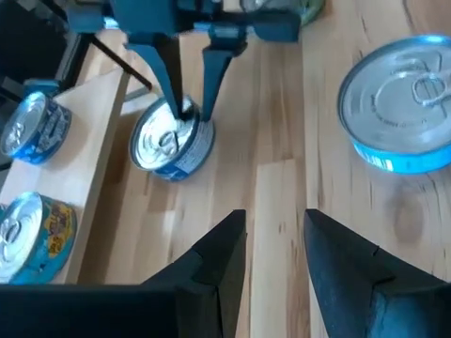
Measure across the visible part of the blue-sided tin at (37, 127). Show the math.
Physical size ≈ 7.7 cm
Endpoints: (18, 158), (54, 102)
Size in the image = √((54 − 18)² + (158 − 102)²) = 67 px
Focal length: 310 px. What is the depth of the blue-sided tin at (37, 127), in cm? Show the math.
Depth = focal length × physical size ÷ size in the image = 310 × 7.7 ÷ 67 = 35.6 cm
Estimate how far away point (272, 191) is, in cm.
24.5
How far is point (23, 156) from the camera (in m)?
0.353
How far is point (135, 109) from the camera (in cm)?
39.5
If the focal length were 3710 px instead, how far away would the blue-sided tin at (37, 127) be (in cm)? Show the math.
Depth = focal length × physical size ÷ size in the image = 3710 × 7.7 ÷ 67 = 426.4 cm
